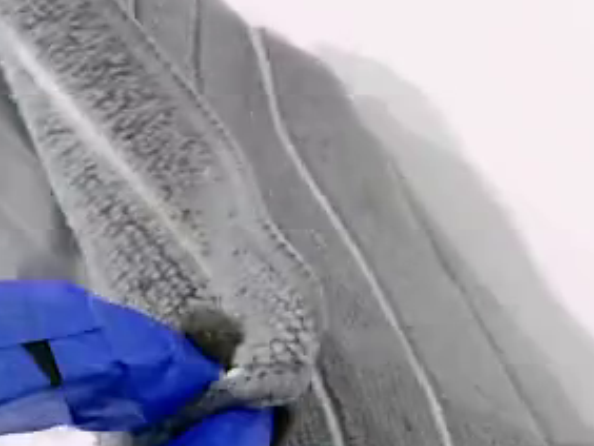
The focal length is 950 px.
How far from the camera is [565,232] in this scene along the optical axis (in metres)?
0.25

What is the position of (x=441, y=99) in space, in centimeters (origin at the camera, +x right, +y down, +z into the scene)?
(4.1, -3.5, 27.5)

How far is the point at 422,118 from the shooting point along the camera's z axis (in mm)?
278

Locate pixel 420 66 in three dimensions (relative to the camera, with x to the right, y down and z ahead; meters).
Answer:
(0.036, -0.045, 0.280)

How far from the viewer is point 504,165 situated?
10.28 inches

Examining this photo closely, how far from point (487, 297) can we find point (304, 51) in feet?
0.32

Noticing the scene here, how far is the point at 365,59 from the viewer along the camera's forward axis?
0.29 meters

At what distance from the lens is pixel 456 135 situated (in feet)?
0.89

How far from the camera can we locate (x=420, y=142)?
27.8 centimetres

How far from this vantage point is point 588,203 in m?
0.24

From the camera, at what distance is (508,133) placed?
26.1 centimetres

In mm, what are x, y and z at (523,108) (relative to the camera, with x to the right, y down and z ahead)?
(61, -31, 259)

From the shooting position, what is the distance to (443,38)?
276 mm
